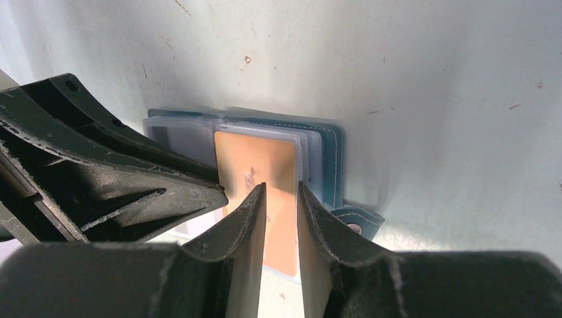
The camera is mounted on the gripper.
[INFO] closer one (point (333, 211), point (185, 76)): point (333, 211)
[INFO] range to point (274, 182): 16 cm
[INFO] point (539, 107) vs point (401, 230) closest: point (539, 107)
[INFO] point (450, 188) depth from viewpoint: 12 cm
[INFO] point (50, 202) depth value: 15 cm
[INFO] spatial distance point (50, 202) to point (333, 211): 15 cm
